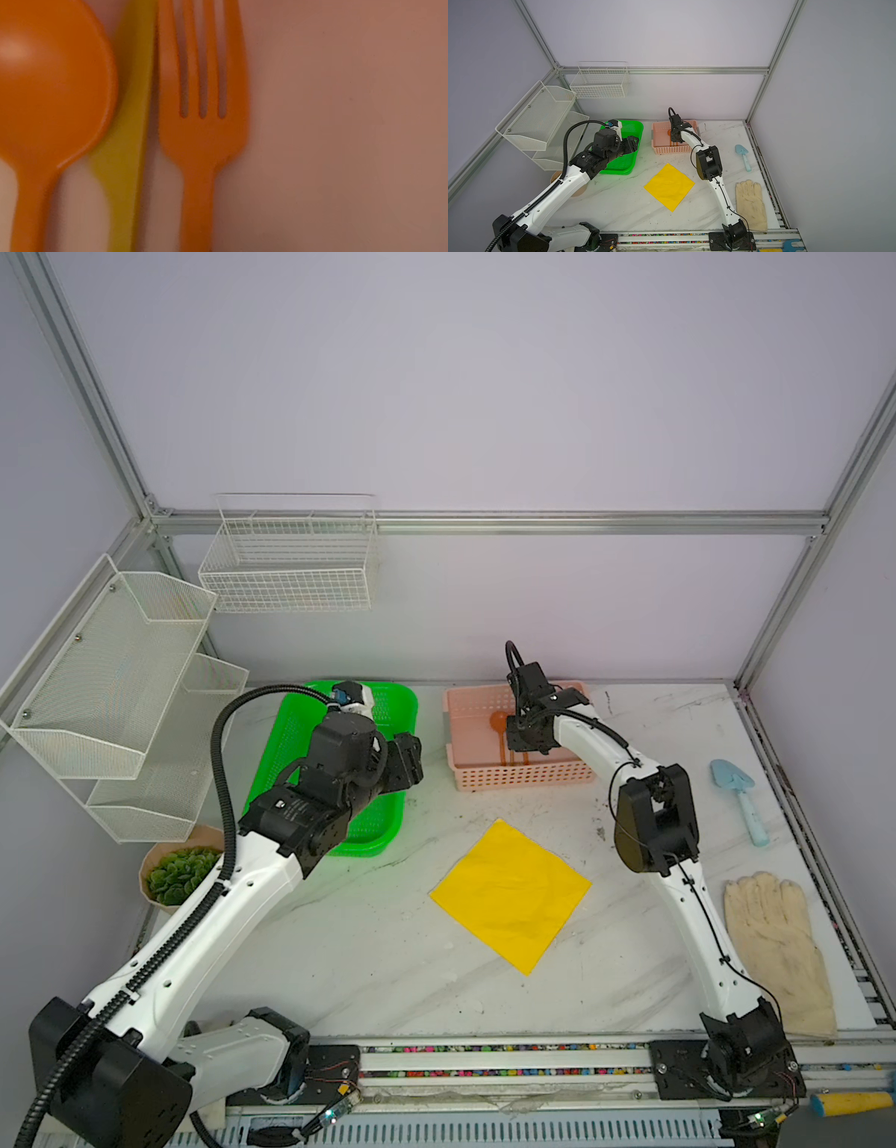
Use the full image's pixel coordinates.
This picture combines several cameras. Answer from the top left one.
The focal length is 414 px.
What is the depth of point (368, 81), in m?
0.101
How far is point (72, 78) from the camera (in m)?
0.093
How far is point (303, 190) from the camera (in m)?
0.100
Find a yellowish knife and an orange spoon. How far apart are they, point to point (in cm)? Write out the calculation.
Yellowish knife: pixel (129, 94), depth ≈ 9.8 cm
Orange spoon: pixel (26, 69), depth ≈ 9.4 cm
Offset in the image plane ≈ 2.3 cm
Depth offset = 9.8 − 9.4 = 0.4 cm
Straight-line distance = √(offset in the image plane² + depth offset²) = √(2.3² + 0.4²) = 2.3 cm
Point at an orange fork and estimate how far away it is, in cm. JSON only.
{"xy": [203, 141], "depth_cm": 9.9}
